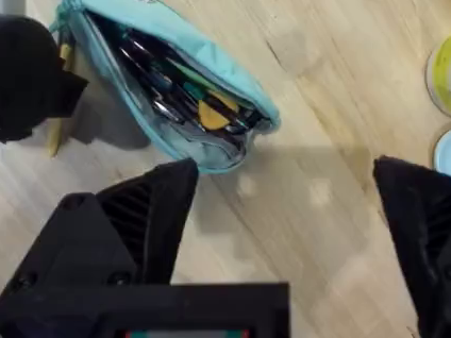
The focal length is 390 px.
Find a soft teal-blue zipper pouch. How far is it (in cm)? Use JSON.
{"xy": [168, 72], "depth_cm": 38.0}
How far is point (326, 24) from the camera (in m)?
0.438
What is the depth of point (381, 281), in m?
0.455
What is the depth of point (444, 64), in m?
0.414
